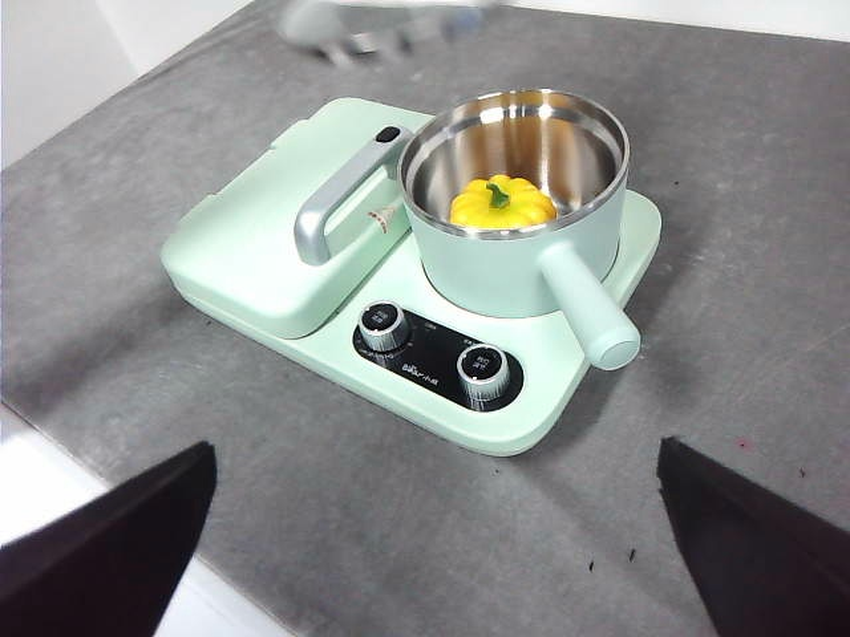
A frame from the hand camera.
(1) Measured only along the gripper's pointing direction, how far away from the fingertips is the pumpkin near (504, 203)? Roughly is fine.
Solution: 29 centimetres
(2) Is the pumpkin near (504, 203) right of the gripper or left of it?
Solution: Right
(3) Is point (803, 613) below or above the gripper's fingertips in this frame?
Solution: Below
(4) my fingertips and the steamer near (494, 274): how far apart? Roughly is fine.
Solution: 28 centimetres
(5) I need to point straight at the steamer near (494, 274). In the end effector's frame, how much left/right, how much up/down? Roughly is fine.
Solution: Right by 4 centimetres, then down by 5 centimetres
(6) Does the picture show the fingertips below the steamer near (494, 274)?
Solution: Yes
